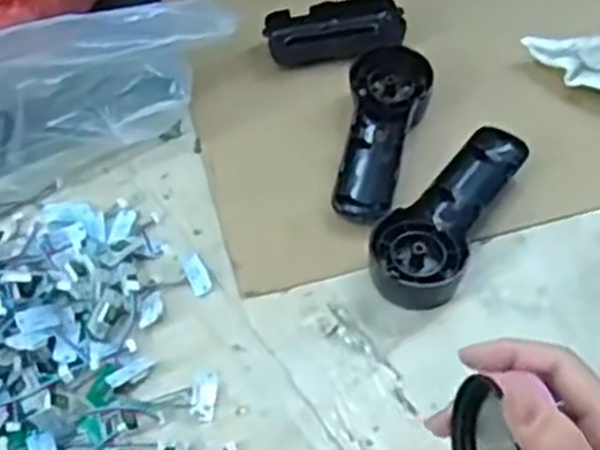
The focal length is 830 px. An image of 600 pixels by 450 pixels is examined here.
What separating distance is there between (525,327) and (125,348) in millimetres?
240

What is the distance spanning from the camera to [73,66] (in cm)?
55.0

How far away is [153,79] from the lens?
23.12 inches

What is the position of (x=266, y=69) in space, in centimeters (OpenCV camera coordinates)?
(-2.6, -12.3, 66.2)

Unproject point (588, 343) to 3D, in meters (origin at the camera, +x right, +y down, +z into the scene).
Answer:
(0.172, 0.071, 0.488)

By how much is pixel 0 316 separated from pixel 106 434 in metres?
0.09

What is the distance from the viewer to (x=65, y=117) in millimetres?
574

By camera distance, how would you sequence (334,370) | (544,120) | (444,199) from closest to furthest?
1. (334,370)
2. (444,199)
3. (544,120)

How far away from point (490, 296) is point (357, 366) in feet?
0.32

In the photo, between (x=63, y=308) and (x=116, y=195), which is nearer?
(x=63, y=308)

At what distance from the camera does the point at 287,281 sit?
0.53 meters

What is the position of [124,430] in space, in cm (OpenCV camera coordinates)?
(-9.5, 11.1, 46.7)

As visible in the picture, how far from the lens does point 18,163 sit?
61.4 centimetres

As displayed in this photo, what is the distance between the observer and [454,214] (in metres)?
0.54

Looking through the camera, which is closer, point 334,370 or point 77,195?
point 334,370

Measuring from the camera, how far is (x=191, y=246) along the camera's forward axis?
21.87 inches

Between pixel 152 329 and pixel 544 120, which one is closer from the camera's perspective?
pixel 152 329

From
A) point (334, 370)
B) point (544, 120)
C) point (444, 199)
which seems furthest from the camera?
point (544, 120)

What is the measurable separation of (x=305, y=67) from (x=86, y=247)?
222 millimetres

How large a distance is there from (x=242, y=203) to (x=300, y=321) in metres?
0.11

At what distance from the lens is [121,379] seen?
0.49 m

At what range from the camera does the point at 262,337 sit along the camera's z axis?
1.672 ft

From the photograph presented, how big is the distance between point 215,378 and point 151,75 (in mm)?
216
